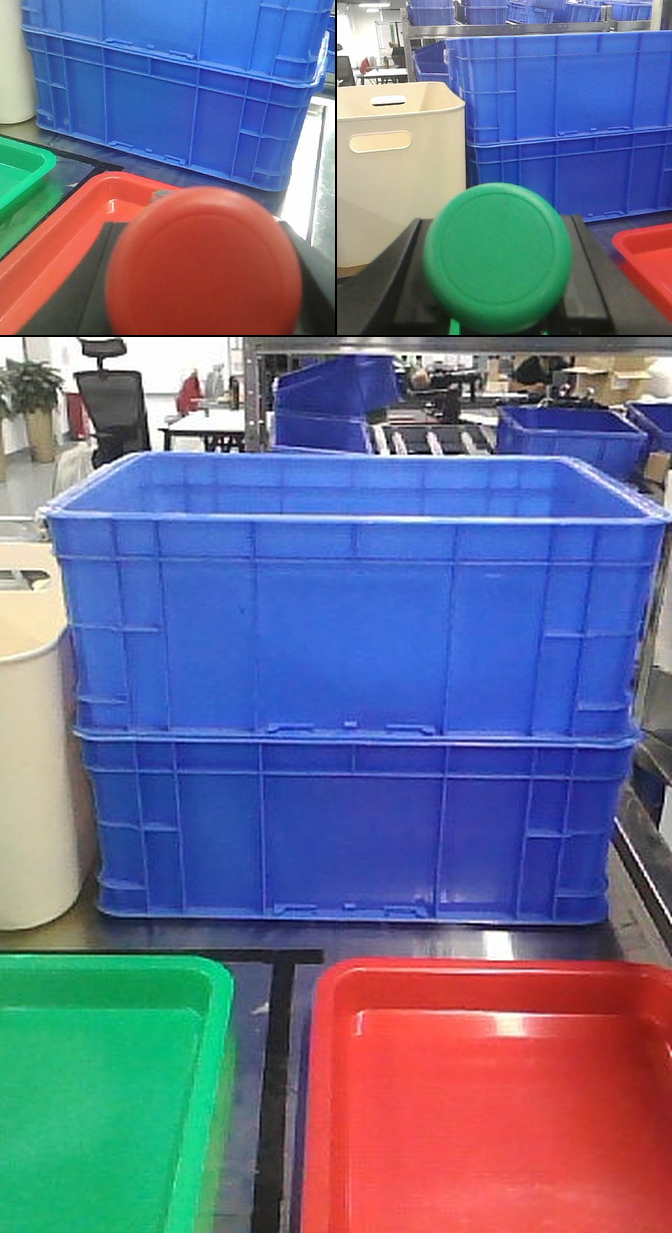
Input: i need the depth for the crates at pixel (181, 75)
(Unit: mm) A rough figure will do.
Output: 490
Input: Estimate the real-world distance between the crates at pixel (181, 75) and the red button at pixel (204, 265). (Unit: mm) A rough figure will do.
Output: 436
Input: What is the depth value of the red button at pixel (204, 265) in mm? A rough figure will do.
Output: 77
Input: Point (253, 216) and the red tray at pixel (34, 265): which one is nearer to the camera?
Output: point (253, 216)
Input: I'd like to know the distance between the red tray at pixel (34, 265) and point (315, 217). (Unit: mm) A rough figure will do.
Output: 317
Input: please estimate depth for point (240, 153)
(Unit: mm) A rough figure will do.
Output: 514
